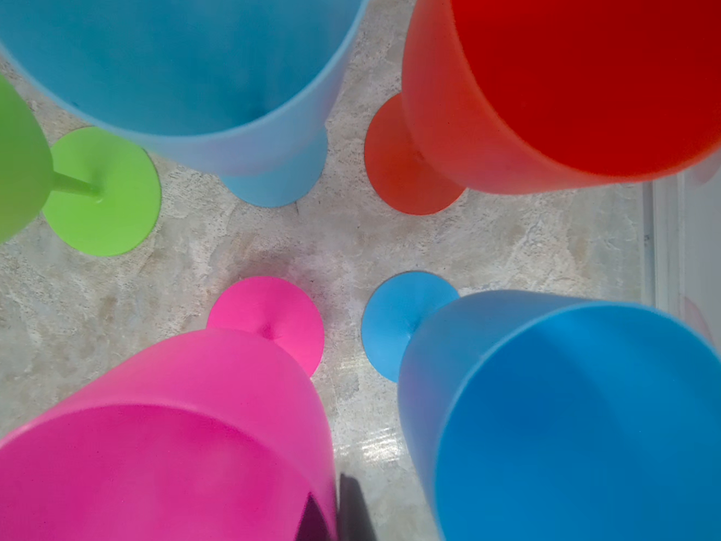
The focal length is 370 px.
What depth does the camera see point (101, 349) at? approx. 9.2 inches
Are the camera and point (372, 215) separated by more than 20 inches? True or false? false
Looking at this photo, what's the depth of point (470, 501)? approx. 5.1 inches
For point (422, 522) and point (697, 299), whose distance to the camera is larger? point (697, 299)
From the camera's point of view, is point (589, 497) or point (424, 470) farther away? point (589, 497)
